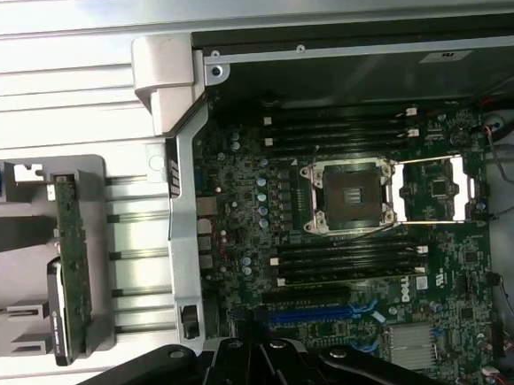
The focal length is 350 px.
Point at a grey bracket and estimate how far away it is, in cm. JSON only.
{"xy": [168, 67], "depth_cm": 19.9}
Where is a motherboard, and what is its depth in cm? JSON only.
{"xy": [343, 215], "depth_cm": 35.1}
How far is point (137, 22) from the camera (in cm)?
36.6
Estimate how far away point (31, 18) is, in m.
0.36
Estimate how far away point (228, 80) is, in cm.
20.7
